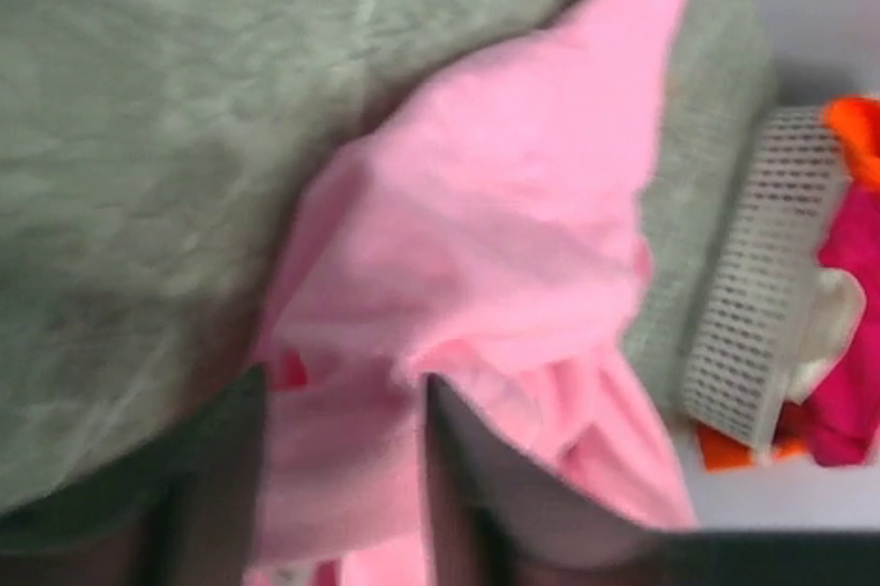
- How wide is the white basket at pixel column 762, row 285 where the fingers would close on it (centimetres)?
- I'd put it at 8.2 centimetres.
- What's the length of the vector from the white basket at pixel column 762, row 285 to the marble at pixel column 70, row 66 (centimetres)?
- Looks like 64.4 centimetres.
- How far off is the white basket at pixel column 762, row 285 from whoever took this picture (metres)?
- It's about 0.646 metres away.
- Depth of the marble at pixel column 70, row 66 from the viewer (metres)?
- Roughly 0.145 metres.
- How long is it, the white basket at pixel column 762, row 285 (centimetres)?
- Roughly 30.1 centimetres.
